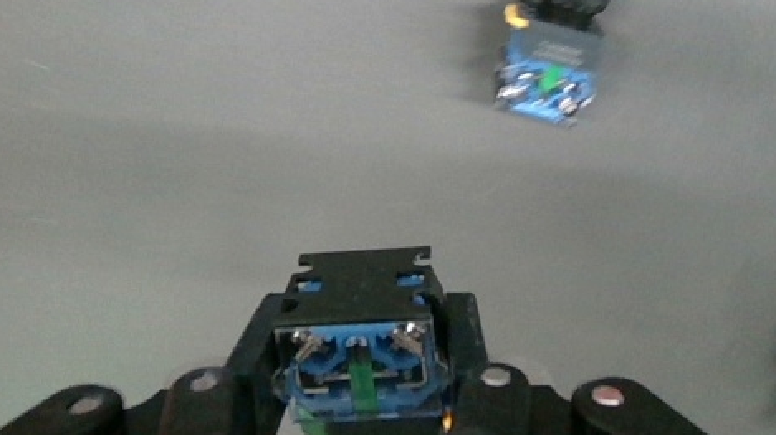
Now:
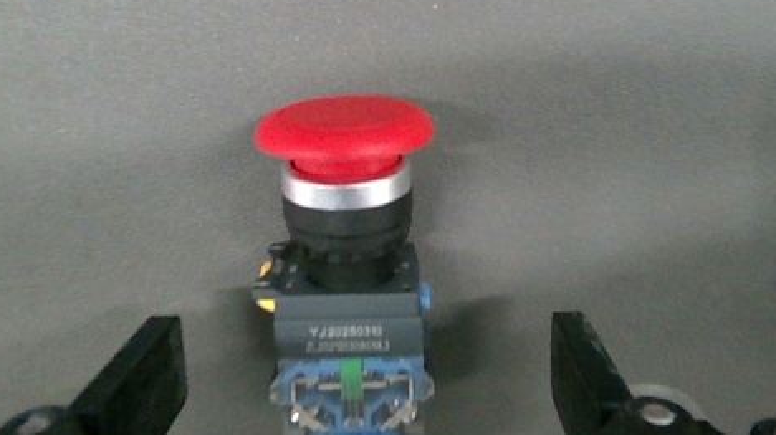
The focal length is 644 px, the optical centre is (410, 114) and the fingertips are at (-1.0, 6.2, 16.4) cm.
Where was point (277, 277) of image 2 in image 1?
[519, 11]
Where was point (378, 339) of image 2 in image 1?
[576, 58]
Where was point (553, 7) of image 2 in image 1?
out of view
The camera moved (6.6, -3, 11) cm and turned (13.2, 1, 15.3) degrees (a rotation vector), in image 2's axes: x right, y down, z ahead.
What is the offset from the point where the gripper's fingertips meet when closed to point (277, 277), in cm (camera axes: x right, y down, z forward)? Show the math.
Same point in image 1: (519, 11)
Lens distortion: small
With the camera's turn undone = (519, 11) rotated by (-13.2, -1, -15.3) degrees = (495, 135)
Parallax in x = 495 − 277 = 218 px
Pixels from centre = 495 − 410 = 85 px
Depth = (focal length × move right − pixels from centre × move ahead) ÷ parallax = (644 × 6.6 − 85 × 11) ÷ 218 = (4250.4 − 935) ÷ 218 = 3315.4 ÷ 218 = 15.2 cm
Right of the camera = (x − centre x) × depth ÷ focal length = (277 − 410) × 15.2 ÷ 644 = -3.1 cm
Down from the camera = (y − centre y) × depth ÷ focal length = (277 − 114) × 15.2 ÷ 644 = 3.8 cm
From the fingertips = (right, down, depth) − fingertips = (-3.1, 3.8, 15.2) − (-1.0, 6.2, 16.4) = (-2.1, -2.4, -1.2) cm
Between the fingers? no
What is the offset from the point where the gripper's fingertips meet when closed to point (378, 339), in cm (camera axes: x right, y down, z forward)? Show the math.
Same point in image 1: (576, 58)
Lens distortion: small
With the camera's turn undone = (576, 58) rotated by (-13.2, -1, -15.3) degrees = (563, 165)
Parallax in x = 563 − 378 = 185 px
Pixels from centre = 563 − 410 = 153 px
Depth = (focal length × move right − pixels from centre × move ahead) ÷ parallax = (644 × 6.6 − 153 × 11) ÷ 185 = (4250.4 − 1683) ÷ 185 = 2567.4 ÷ 185 = 13.9 cm
Right of the camera = (x − centre x) × depth ÷ focal length = (378 − 410) × 13.9 ÷ 644 = -0.7 cm
Down from the camera = (y − centre y) × depth ÷ focal length = (339 − 114) × 13.9 ÷ 644 = 4.9 cm
From the fingertips = (right, down, depth) − fingertips = (-0.7, 4.9, 13.9) − (-1.0, 6.2, 16.4) = (0.3, -1.3, -2.5) cm
Between the fingers? maybe
